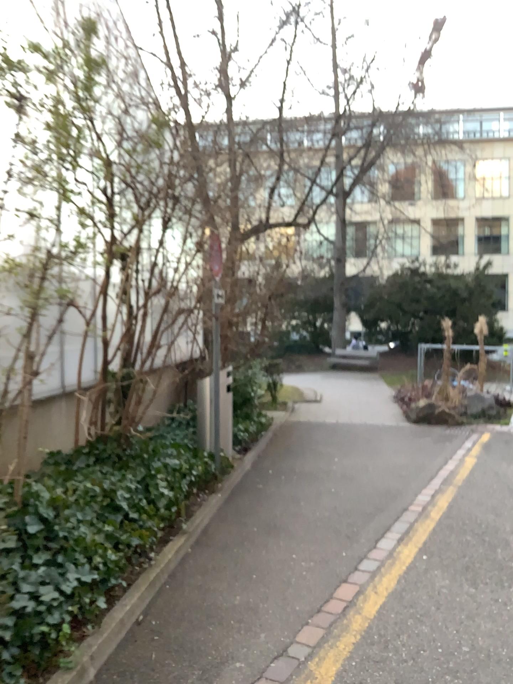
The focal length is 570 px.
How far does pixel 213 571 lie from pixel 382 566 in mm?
1051

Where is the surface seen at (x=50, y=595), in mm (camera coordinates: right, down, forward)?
(-891, 1138, 2494)

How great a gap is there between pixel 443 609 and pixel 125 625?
5.42 feet

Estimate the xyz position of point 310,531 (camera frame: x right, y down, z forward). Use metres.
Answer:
(0.39, 1.42, 4.12)

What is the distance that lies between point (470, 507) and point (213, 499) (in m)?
2.06

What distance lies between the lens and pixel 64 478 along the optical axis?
3.81 metres

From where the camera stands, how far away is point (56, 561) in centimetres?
271

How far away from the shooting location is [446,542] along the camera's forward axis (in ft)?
12.9

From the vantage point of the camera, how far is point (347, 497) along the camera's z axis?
4867mm

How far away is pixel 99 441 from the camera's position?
177 inches

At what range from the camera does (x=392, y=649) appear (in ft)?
8.80

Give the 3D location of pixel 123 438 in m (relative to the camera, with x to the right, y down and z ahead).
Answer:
(-1.08, 0.84, 4.65)

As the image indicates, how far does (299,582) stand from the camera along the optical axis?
3.34 m

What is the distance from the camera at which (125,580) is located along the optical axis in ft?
10.3

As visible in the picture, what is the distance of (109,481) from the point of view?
3.88 meters

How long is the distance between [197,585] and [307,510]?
1.48m
